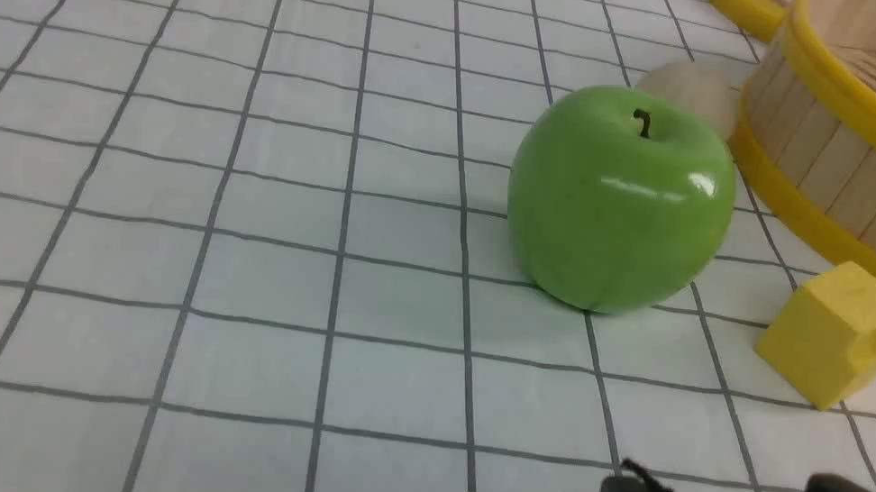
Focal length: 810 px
To drag a selection box from the center of the green apple to the center of the beige bun in top-origin pixel coordinates, would the y displacement be negative or positive? Answer in JSON.
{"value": "negative"}
Is it true that the beige bun is closer to the camera than the green apple? Answer in JSON.
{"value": "no"}
Suppose we store range-from-camera for the green apple and the beige bun. Which gets the minimum of the two ranges, the beige bun or the green apple? Answer in JSON.
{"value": "the green apple"}
With y growing downward, would a filter keeping objects whose y is greater than the y of the green apple keep the beige bun? Answer in JSON.
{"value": "no"}
Should the camera pan right to bring the green apple to the centre of the shot? Answer in JSON.
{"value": "yes"}
